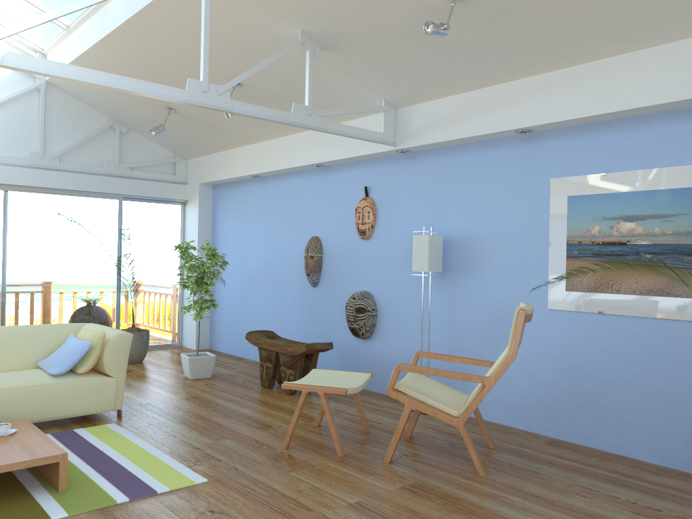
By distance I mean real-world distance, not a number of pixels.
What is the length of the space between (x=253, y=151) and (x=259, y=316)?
1936mm

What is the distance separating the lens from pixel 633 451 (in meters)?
3.84

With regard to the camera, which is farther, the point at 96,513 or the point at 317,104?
the point at 317,104

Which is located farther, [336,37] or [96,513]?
[336,37]

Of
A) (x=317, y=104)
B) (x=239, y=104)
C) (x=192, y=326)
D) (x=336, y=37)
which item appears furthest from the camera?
(x=192, y=326)

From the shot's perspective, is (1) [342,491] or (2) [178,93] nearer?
(1) [342,491]

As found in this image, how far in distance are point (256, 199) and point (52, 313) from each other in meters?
2.76

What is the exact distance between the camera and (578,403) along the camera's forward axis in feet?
13.5

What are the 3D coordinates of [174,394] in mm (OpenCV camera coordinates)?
(-1523, 1205, 5329)

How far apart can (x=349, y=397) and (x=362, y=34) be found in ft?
10.0

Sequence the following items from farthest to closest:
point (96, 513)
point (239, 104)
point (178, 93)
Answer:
point (239, 104)
point (178, 93)
point (96, 513)

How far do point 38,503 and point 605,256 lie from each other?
11.8 feet

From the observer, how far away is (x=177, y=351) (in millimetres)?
7752

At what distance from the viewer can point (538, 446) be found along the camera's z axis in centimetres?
405

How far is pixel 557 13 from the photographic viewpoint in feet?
11.7

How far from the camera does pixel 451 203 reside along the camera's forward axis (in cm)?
498

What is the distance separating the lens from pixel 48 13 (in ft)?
11.0

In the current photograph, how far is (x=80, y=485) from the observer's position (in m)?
3.16

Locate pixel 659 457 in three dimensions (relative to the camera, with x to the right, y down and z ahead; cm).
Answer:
(195, 123, 373)

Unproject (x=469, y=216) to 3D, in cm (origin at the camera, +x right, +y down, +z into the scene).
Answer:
(100, -35, 485)

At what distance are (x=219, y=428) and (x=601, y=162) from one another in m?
3.24

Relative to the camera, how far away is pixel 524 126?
425cm

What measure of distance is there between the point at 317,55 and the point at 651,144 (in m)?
2.46
